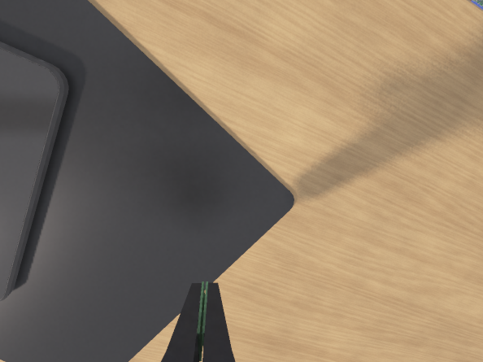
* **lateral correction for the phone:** left
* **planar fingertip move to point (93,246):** 0.072 metres to the left; 0.003 metres up
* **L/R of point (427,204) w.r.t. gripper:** right
